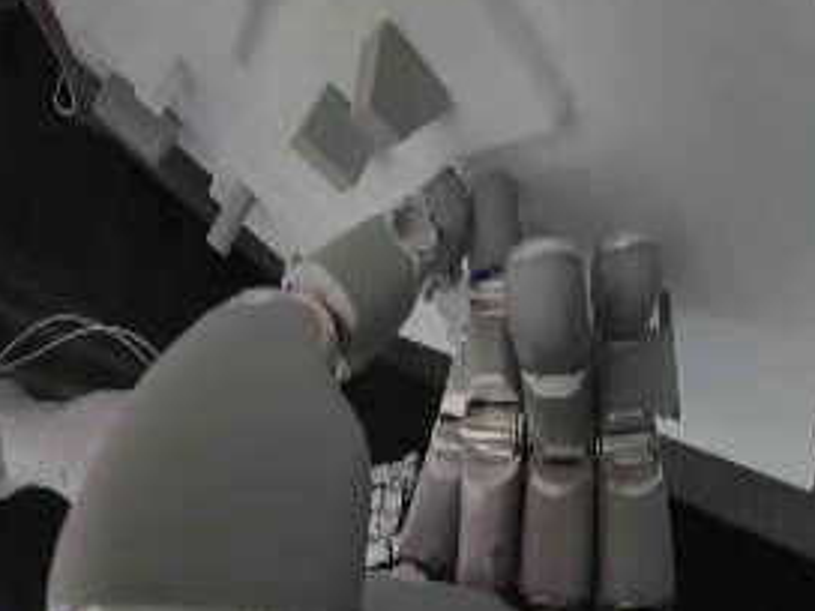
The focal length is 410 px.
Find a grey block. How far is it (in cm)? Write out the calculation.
Position in the image: (328, 139)
Edge pixels: (307, 119), (367, 159)
Span in the image = √((367 − 307)² + (159 − 119)²) = 72 px
Actual span ≈ 1.9 cm
Distance = focal length × actual span / span in the image = 410 × 1.9 / 72 = 10.8 cm
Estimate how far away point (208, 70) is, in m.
0.155
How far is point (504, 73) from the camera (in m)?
0.072
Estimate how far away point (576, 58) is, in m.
0.068
